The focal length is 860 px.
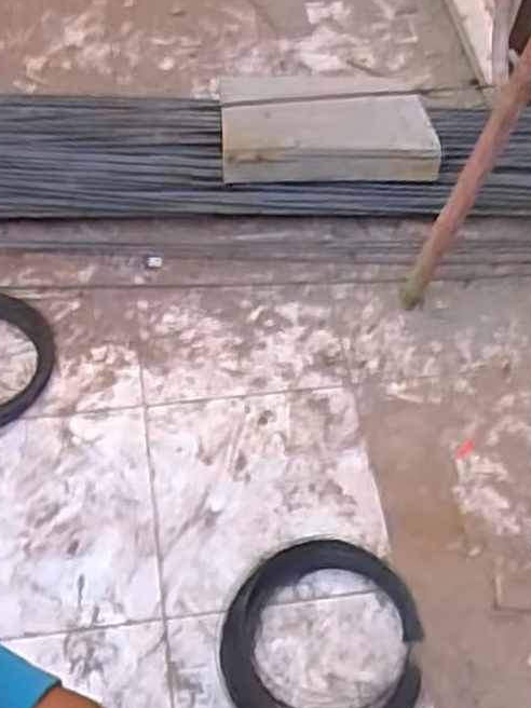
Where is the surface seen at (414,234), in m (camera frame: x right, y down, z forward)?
(0.321, -0.257, 1.867)

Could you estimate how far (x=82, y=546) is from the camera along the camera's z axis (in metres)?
1.454

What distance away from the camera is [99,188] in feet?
5.884

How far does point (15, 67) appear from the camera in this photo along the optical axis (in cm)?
211.1

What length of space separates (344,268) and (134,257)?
42.9cm

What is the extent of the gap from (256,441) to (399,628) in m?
0.408

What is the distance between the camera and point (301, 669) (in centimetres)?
136.3

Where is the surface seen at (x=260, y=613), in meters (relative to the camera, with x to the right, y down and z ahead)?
(-0.008, 0.420, 1.404)

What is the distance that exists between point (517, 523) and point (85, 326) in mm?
885

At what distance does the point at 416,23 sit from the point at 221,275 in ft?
3.403

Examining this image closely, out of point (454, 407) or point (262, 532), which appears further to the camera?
point (454, 407)

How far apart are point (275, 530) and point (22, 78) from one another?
4.324 feet

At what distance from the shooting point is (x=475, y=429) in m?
1.619

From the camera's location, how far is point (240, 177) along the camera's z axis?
1781mm

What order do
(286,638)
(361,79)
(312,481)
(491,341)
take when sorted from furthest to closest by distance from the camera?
(361,79), (491,341), (312,481), (286,638)

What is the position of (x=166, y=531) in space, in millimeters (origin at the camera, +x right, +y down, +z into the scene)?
(-169, 304, 1479)

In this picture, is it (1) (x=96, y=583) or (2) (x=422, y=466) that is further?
(2) (x=422, y=466)

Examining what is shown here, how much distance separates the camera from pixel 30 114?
185.7 centimetres

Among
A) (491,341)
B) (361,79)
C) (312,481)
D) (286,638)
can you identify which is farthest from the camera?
(361,79)

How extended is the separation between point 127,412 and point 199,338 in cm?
20.9

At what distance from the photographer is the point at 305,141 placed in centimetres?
175.1

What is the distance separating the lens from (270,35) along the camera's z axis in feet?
7.137
